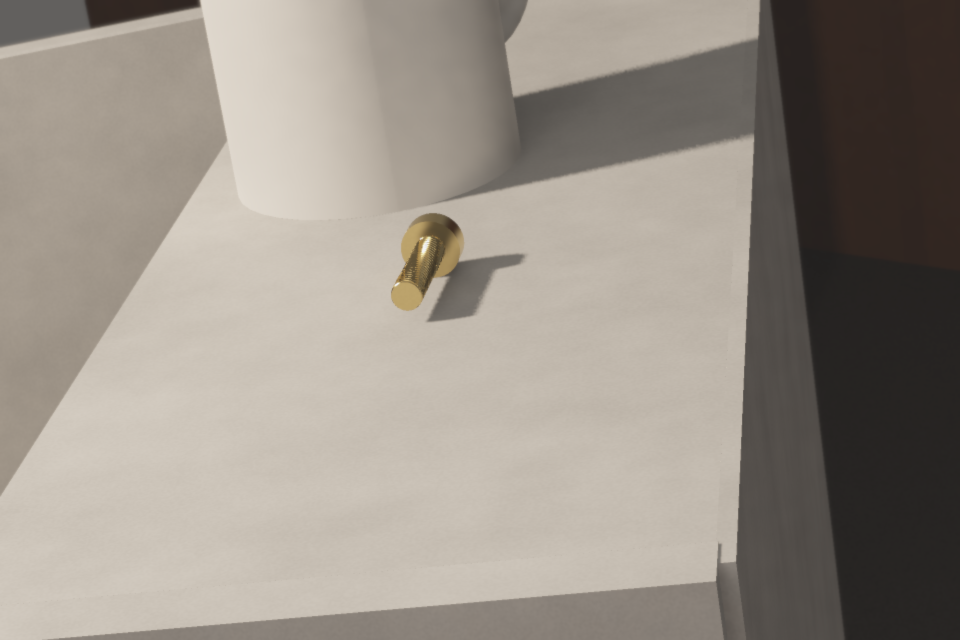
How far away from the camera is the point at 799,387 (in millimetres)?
881

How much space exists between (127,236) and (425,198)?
0.296 metres

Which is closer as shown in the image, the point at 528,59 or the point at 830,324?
the point at 528,59

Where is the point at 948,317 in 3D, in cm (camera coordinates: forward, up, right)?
(451.2, 0.4, 79.0)

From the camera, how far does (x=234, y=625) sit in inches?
20.11

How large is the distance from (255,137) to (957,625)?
2.894 meters

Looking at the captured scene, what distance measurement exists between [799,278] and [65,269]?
274 mm

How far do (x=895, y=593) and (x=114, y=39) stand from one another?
9.095 feet

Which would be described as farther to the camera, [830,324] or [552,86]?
[830,324]

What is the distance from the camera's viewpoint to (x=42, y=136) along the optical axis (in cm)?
98.6

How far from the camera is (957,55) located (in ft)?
14.905

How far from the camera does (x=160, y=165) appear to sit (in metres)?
0.999

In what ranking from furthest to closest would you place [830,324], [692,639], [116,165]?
[830,324]
[116,165]
[692,639]

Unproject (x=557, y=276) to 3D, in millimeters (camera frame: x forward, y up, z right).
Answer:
(665, 11, 19)

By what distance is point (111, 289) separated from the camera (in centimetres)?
101.0

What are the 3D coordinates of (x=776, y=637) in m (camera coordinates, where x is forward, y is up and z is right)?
(0.608, -0.072, 0.067)

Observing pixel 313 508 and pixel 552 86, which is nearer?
pixel 313 508

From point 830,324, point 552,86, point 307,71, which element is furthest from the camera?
point 830,324

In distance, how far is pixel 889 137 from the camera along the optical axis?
4707 mm

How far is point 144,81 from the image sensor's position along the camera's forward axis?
988mm

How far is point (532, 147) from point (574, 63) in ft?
0.277

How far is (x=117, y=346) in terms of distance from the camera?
2.185ft

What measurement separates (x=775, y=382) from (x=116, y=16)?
5.506 metres
